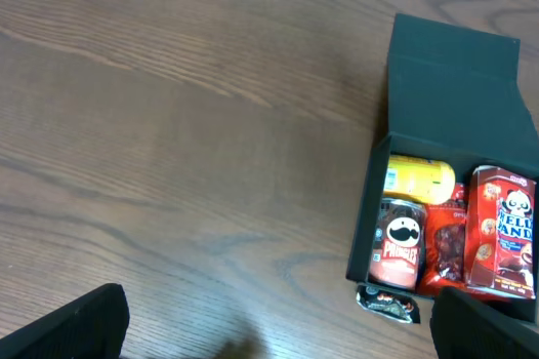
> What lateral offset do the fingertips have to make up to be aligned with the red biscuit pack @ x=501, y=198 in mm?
262 right
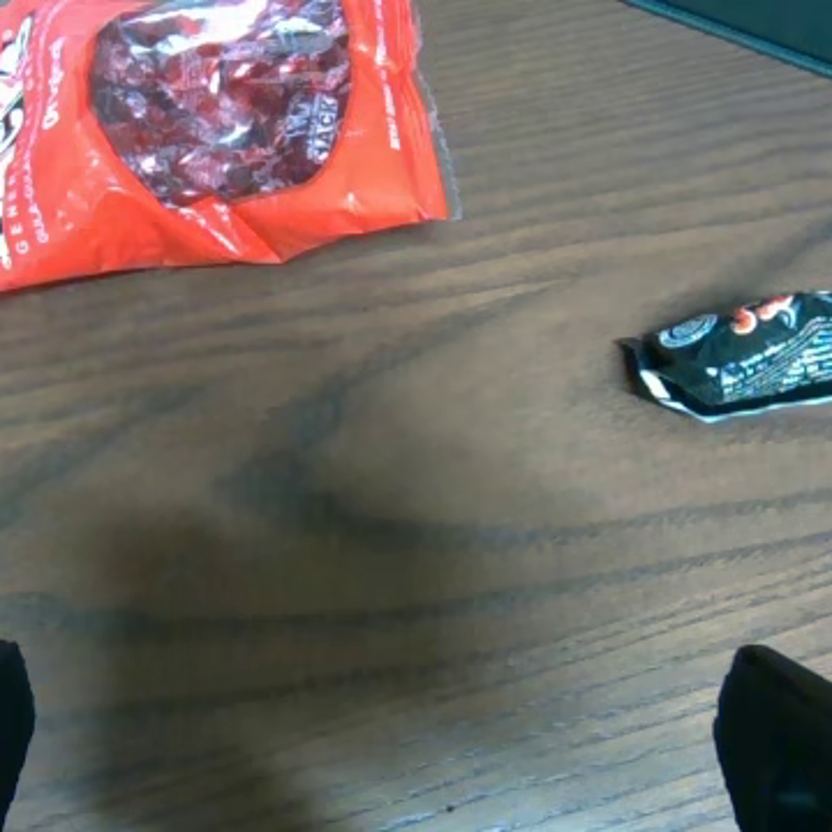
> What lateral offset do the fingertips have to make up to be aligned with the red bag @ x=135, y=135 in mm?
62 left
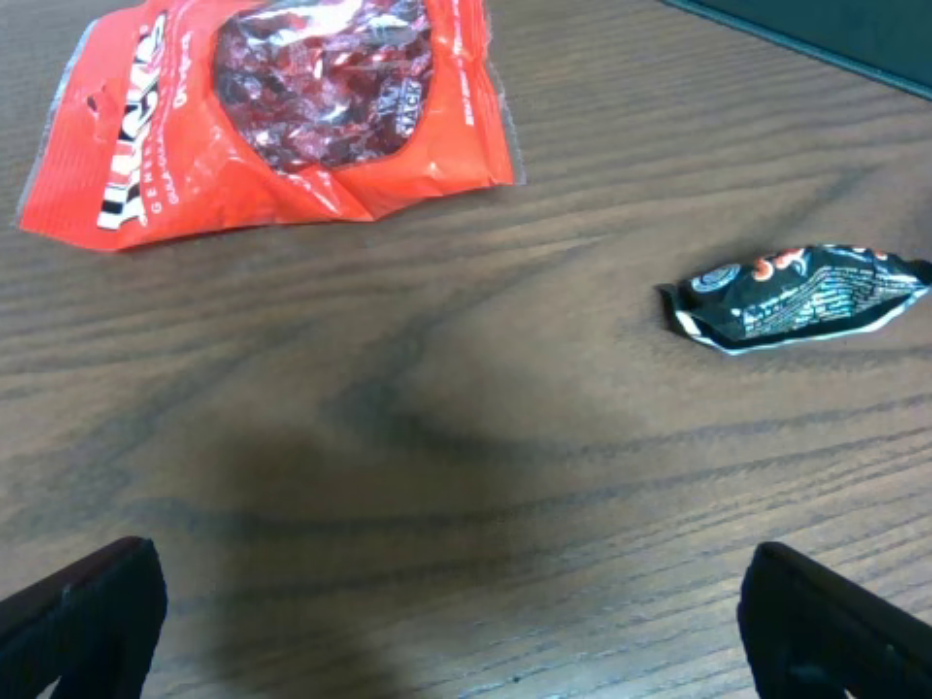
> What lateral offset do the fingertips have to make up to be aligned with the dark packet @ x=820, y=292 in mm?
117 right
